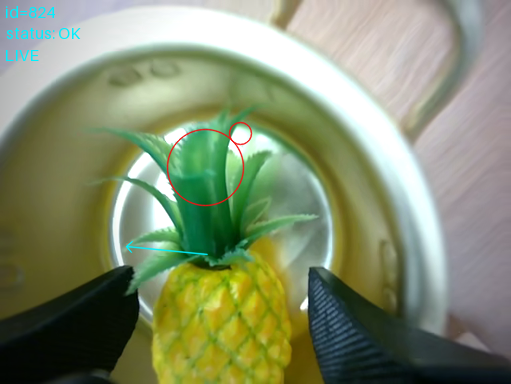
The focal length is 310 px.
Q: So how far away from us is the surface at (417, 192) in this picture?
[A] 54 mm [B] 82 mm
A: B
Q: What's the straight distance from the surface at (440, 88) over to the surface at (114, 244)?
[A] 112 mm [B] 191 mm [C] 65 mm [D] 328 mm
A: B
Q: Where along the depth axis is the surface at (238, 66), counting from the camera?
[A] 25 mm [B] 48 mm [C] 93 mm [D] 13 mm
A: C
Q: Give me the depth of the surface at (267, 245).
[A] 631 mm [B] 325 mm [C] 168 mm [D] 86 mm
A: C
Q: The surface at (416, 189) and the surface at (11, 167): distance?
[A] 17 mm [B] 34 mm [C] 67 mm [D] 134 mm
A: D
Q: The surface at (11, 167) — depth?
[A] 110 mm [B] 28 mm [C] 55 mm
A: A
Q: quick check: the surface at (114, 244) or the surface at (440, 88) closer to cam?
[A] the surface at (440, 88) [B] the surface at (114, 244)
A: A
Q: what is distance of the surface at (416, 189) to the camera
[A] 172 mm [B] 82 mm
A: B
